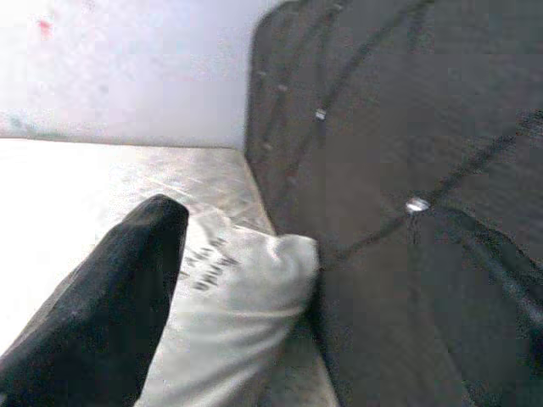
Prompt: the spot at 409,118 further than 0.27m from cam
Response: Yep

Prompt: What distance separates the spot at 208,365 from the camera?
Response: 0.38m

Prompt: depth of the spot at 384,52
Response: 0.42m

